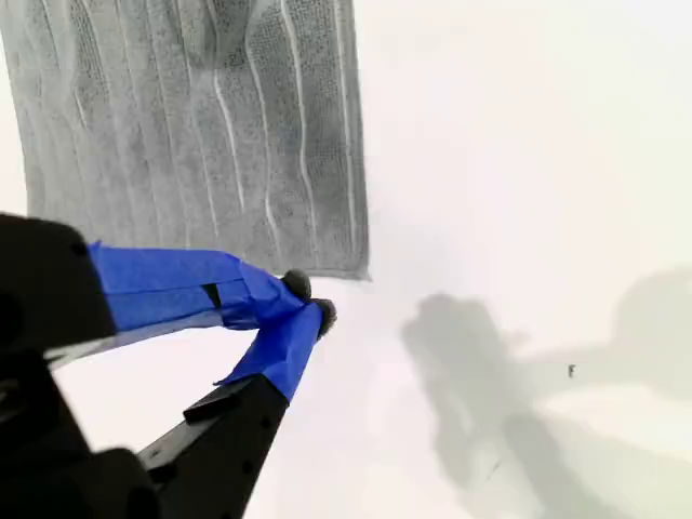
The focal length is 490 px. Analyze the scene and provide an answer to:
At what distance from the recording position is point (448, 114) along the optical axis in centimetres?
17.5

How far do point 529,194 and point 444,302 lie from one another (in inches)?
2.09

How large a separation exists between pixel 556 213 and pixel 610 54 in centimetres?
5.0

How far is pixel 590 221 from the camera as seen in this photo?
6.25 inches

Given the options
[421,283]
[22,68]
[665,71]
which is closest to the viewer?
[665,71]

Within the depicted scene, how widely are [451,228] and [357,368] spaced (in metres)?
0.082

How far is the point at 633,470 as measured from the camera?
17.1cm

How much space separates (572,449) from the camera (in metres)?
0.180

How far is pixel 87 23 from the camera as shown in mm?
248

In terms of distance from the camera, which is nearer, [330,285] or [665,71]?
[665,71]

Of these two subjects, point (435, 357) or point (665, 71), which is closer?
point (665, 71)

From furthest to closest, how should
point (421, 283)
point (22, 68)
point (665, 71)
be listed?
point (22, 68), point (421, 283), point (665, 71)

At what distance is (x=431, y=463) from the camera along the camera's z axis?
215 mm

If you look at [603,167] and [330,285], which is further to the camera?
[330,285]

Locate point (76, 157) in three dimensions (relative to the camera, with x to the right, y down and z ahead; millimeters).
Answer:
(-160, -59, 287)

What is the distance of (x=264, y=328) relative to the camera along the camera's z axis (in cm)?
12.3

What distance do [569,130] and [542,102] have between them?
0.013 meters

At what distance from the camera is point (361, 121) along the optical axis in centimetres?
19.1

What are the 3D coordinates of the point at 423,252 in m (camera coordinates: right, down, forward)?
(0.029, -0.002, 0.193)

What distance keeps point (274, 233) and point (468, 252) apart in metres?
0.090

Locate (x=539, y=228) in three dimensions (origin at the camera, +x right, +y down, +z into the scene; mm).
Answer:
(65, -10, 168)

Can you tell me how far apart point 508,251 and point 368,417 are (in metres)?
0.106

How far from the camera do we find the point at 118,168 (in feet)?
0.879
